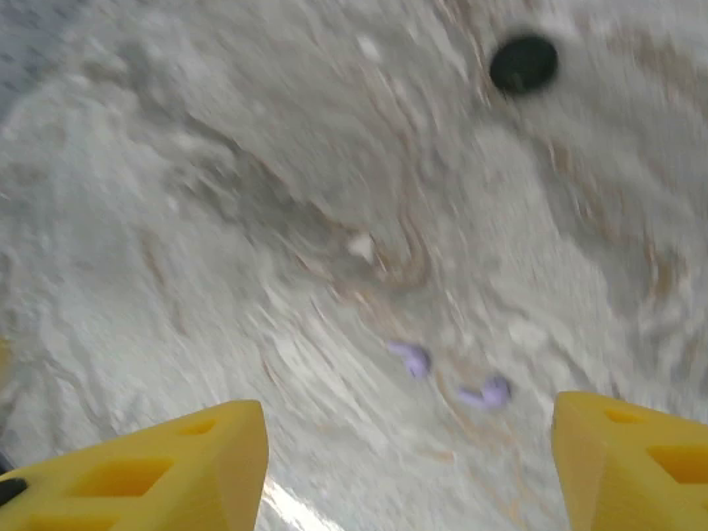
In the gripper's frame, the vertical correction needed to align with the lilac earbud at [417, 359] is 14.7 centimetres down.
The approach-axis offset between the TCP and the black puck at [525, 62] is 30.6 centimetres.
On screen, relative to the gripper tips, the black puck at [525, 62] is higher.
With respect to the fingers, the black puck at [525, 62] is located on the right.
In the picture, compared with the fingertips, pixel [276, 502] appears lower.
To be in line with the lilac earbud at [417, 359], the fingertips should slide 0.9 centimetres to the right.
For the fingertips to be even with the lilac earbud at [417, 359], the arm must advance 19.3 centimetres.
